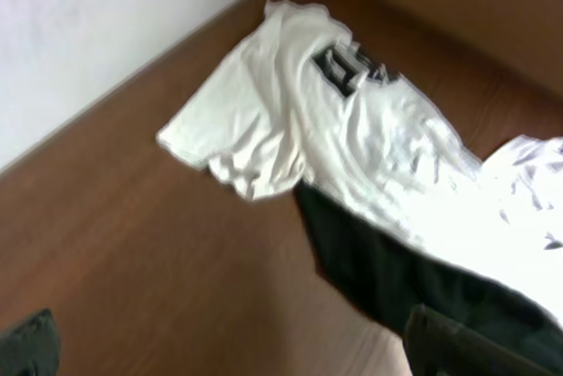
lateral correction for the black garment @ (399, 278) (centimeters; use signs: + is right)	+17
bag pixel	Not found.
